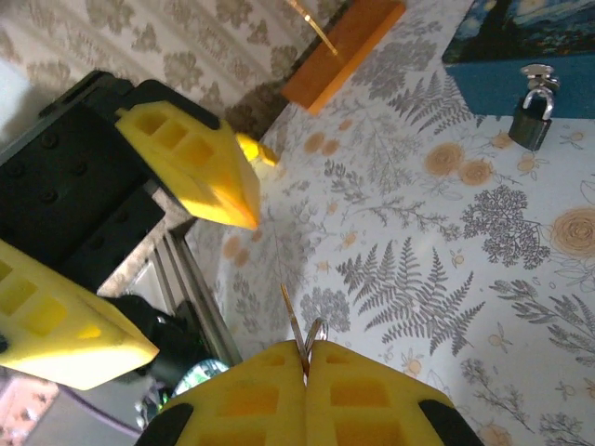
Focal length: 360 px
physical length of the padlock at [532, 121] ... 50 millimetres.
camera range to the blue tin at [503, 36] ... 304 millimetres.
depth of the padlock at [532, 121] ... 304 millimetres.
the padlock at [532, 121] est. width ... 32 millimetres.
